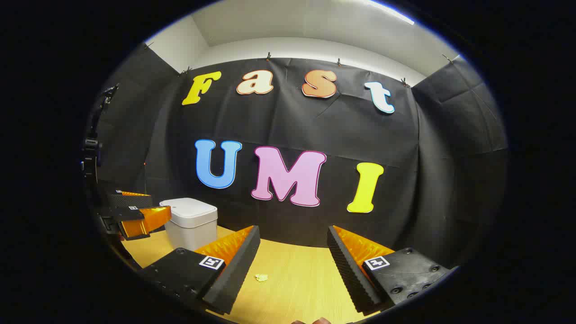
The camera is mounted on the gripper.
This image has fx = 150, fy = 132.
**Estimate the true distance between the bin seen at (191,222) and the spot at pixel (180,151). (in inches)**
That's roughly 26.8 in.

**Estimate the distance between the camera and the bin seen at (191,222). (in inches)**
14.3 in.

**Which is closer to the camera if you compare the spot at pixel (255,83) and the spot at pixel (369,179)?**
I'd say the spot at pixel (369,179).

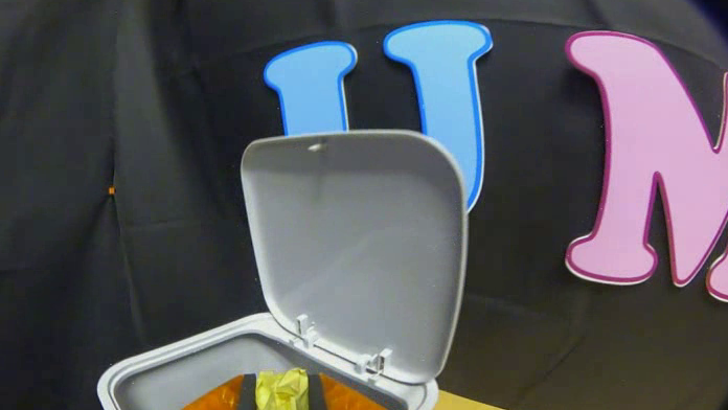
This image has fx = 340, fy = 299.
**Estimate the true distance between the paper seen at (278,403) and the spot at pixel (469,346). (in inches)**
That's roughly 16.3 in.

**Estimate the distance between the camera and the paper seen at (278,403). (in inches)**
4.1 in.

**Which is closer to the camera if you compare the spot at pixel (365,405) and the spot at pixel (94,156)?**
I'd say the spot at pixel (365,405).

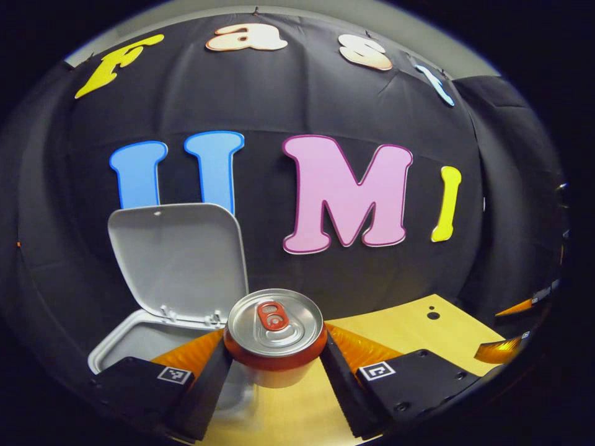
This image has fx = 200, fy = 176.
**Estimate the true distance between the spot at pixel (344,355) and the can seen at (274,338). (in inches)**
That's roughly 1.6 in.

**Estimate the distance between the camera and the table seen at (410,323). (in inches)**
21.2 in.

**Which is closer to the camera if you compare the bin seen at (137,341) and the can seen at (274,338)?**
I'd say the can.

